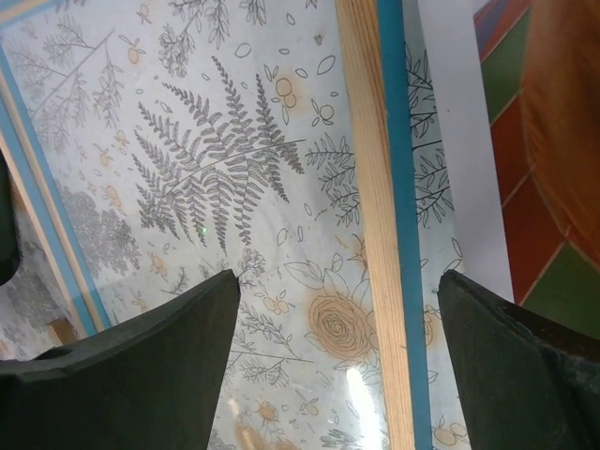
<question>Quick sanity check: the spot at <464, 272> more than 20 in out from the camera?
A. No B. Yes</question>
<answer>A</answer>
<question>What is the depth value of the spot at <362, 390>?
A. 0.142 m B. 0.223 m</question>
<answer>B</answer>
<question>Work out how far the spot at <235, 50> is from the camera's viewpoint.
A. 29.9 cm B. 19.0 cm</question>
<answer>B</answer>
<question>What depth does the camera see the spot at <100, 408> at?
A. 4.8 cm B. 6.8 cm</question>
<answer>B</answer>
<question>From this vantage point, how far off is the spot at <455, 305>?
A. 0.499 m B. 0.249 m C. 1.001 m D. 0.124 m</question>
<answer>D</answer>
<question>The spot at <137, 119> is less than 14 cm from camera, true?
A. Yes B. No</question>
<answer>B</answer>
